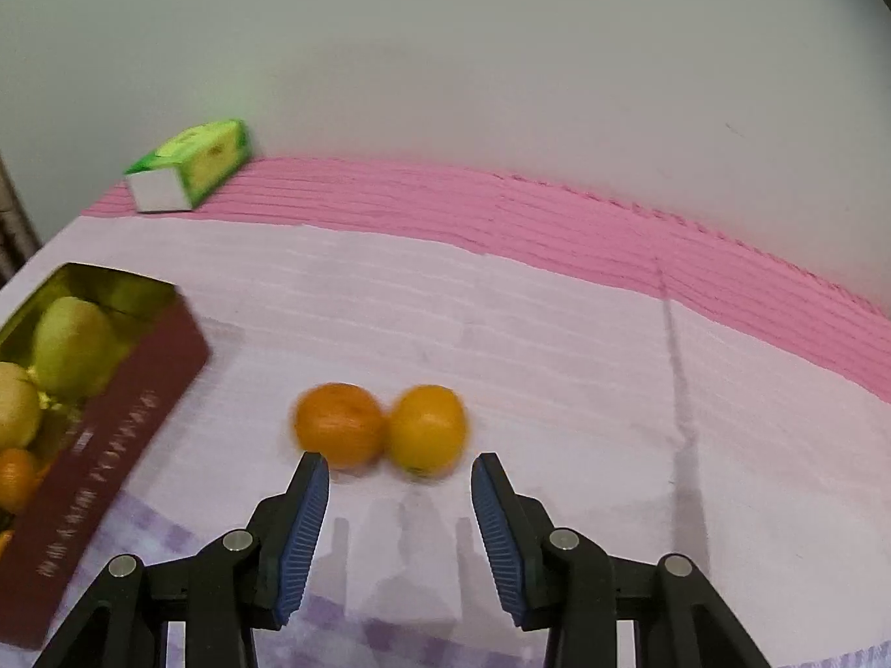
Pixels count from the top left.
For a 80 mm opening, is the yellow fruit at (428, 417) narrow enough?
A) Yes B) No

A)

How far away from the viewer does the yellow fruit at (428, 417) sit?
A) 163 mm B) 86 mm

A)

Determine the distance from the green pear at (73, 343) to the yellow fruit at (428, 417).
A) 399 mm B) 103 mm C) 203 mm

C)

